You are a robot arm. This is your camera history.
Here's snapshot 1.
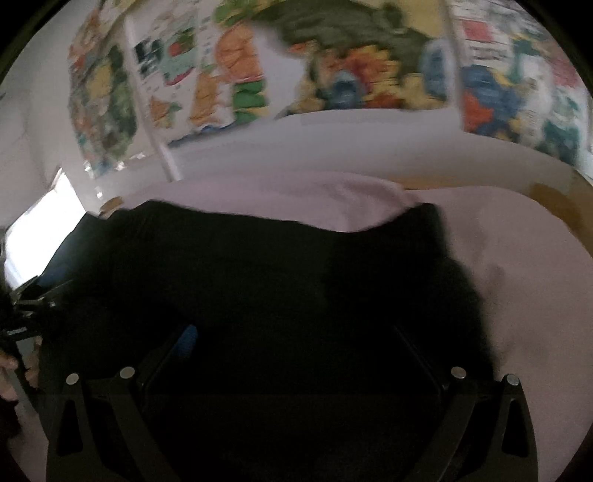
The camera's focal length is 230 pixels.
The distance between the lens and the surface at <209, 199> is 0.309 metres.
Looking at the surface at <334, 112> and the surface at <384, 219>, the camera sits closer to the surface at <384, 219>.
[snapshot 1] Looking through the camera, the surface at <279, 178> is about 0.309 metres away.
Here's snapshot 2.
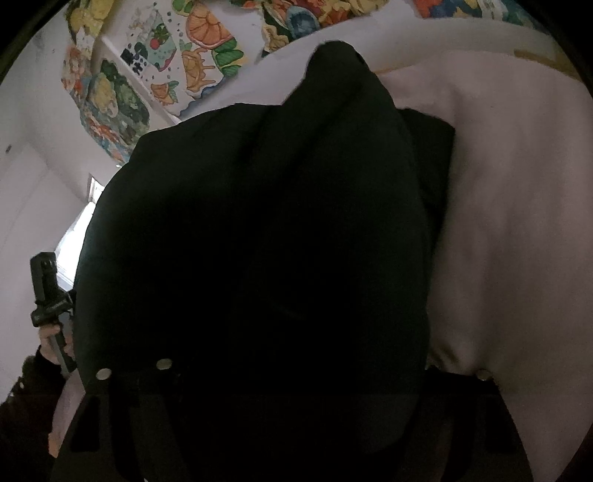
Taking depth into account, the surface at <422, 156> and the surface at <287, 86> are 0.327 metres apart.
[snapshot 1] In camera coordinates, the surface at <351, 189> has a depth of 0.261 metres.
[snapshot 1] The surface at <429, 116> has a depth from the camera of 0.217 metres.
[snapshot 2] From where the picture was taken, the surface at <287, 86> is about 0.308 metres away.
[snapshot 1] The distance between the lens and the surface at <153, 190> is 0.377 metres.
